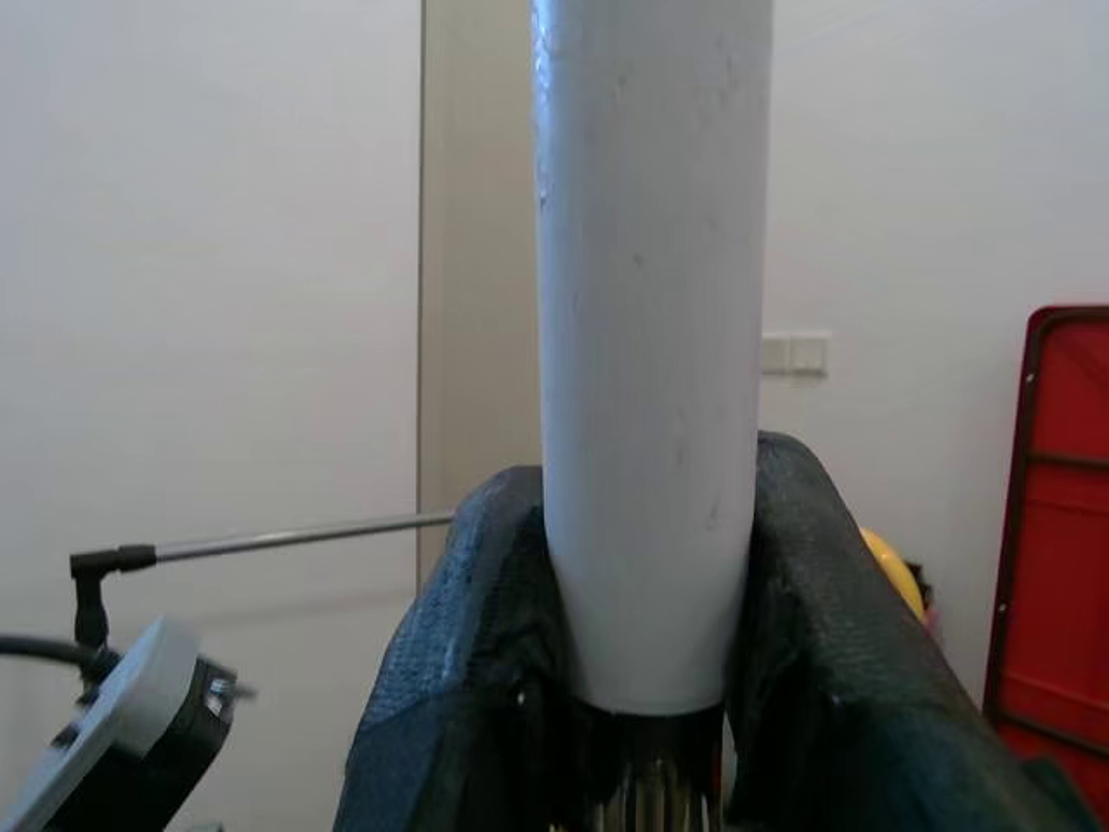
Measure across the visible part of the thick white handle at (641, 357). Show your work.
Actual span ≈ 2.1 cm
Edges: (541, 357), (759, 357)
Span in pixels = 759 - 541 = 218 px
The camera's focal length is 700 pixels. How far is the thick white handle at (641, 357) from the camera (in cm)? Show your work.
Depth = focal length * actual span / span in pixels = 700 * 2.1 / 218 = 6.7 cm
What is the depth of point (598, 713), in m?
0.070
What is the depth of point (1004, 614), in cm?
105.0
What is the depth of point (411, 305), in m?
1.059
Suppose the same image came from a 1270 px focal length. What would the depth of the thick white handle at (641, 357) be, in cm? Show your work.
Depth = focal length * actual span / span in pixels = 1270 * 2.1 / 218 = 12.2 cm
